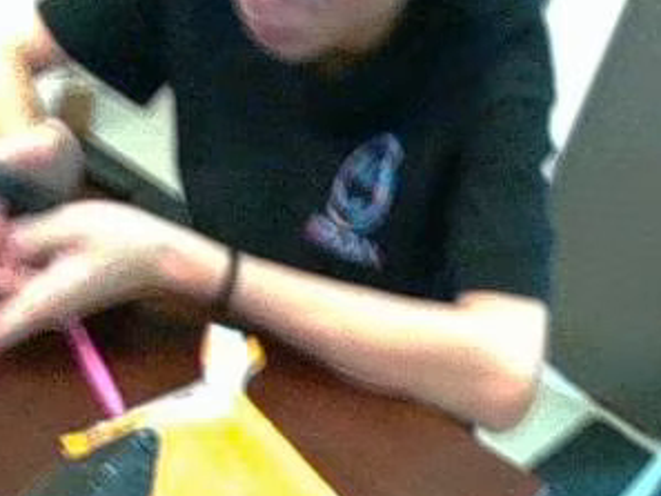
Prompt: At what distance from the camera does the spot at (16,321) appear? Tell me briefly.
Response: Depth: 19.6 in.

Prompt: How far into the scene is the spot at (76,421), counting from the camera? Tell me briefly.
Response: Looks like 18.9 in.

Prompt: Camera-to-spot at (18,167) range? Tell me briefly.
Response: I'd say 21.2 in.

